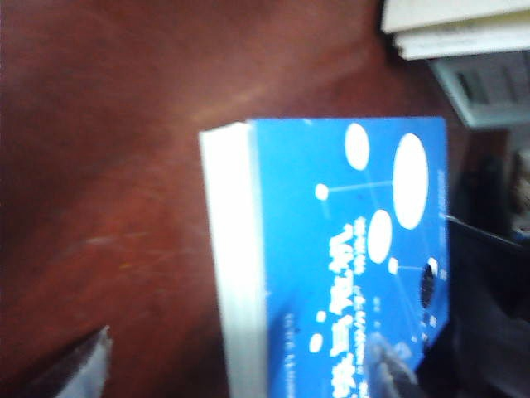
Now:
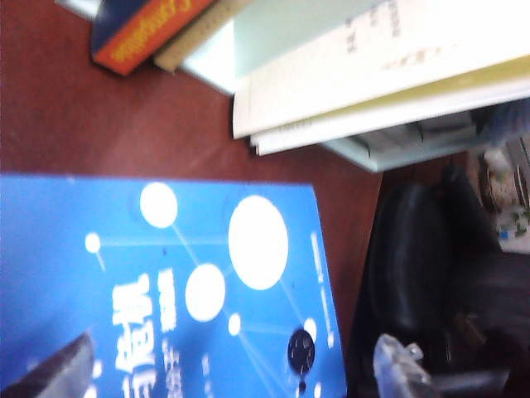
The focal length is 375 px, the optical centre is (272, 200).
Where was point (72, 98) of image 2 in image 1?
out of view
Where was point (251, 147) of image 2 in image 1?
[395, 47]
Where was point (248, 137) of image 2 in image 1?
[396, 33]
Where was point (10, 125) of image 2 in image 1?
out of view
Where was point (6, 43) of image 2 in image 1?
out of view
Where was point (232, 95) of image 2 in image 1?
out of view
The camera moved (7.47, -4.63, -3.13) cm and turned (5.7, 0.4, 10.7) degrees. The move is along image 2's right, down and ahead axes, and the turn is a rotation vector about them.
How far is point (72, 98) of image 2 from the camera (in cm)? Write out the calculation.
In image 1: out of view, so can't triangulate
Depth by eye ~ 18.6 cm
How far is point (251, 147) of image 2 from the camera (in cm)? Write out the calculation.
In image 1: (395, 47)
Lens distortion: small
Corrected for the turn = (395, 47) rotated by (-5.7, -0.4, -10.7) degrees = (362, 70)
Parallax in x = 362 - 251 = 111 px
Pixels from centre = 362 - 272 = 90 px
Depth = (focal length * move right - pixels from centre * move ahead) / parallax = (375 * 7.47 - 90 * (-3.13)) / 111 = (2801.25 - (-281.7)) / 111 = 3082.95 / 111 = 27.8 cm
